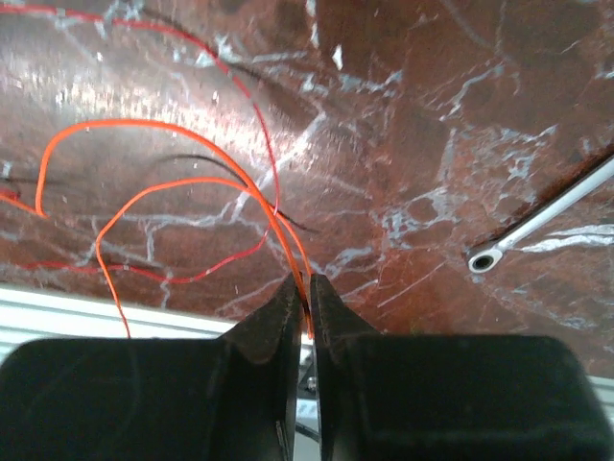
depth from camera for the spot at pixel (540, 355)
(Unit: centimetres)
3.5 cm
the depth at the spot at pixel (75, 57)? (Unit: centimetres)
15.5 cm
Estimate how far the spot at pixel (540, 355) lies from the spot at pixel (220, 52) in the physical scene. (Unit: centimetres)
16.2 cm
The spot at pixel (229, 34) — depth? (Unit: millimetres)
153 mm
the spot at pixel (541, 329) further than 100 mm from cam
Yes
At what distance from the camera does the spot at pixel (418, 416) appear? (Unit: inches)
1.3 in
